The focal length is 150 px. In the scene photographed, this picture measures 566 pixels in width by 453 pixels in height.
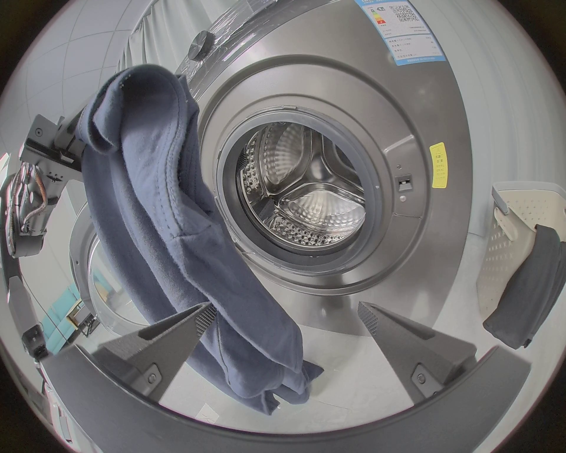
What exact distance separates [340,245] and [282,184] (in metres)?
0.372

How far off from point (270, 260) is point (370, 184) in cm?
27.8

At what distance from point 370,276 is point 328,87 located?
30.3 centimetres

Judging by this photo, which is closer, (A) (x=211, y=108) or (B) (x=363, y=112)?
(B) (x=363, y=112)

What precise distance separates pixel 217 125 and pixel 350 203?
450 millimetres

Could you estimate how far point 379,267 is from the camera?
23.7 centimetres

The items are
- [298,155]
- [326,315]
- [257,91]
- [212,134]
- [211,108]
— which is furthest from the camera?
[298,155]

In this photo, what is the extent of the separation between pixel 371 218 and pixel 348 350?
43.5 cm

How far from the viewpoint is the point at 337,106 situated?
0.496ft

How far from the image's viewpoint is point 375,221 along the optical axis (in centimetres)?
20.3

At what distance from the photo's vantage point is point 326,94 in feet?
0.483

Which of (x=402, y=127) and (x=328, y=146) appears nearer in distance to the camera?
(x=402, y=127)

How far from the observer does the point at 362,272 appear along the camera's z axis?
0.260 m

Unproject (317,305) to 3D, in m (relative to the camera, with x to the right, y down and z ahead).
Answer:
(0.093, 0.214, 0.379)

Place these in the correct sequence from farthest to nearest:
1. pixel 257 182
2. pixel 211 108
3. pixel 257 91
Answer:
pixel 257 182 > pixel 211 108 > pixel 257 91

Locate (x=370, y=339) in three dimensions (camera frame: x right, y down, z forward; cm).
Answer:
(27.0, 35.2, 36.9)

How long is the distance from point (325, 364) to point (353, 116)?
1.953ft

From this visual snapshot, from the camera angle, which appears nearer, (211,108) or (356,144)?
(356,144)

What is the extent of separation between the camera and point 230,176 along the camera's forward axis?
0.322 meters

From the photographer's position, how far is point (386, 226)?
199 mm

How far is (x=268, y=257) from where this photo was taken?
37.3cm

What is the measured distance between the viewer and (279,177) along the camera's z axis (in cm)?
58.1

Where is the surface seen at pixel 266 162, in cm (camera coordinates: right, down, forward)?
(-6.5, -23.9, 55.3)
